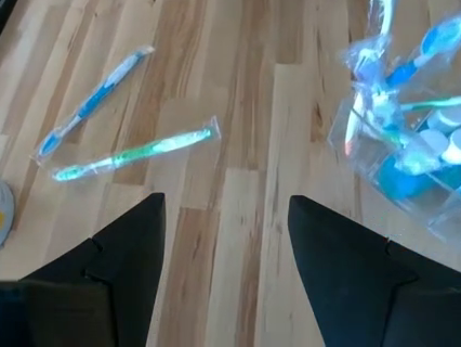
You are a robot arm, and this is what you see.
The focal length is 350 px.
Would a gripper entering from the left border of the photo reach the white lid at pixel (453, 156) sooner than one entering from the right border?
no

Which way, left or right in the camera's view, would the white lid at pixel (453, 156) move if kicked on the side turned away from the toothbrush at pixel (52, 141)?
left

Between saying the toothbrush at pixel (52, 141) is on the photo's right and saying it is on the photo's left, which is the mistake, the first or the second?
the first

